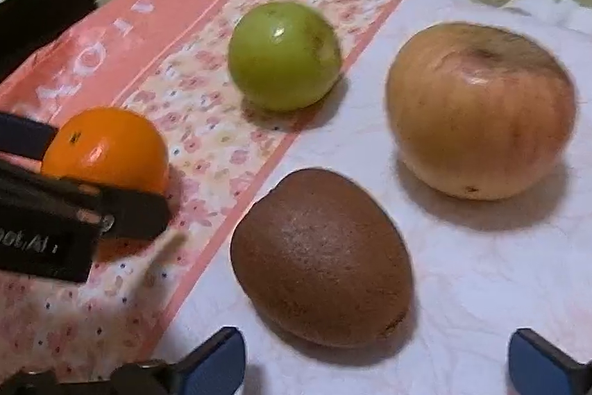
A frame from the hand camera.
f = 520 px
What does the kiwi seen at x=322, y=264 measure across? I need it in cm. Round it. about 6 centimetres
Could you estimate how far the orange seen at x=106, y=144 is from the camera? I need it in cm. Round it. about 18 centimetres
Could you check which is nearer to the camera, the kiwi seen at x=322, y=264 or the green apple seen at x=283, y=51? the kiwi
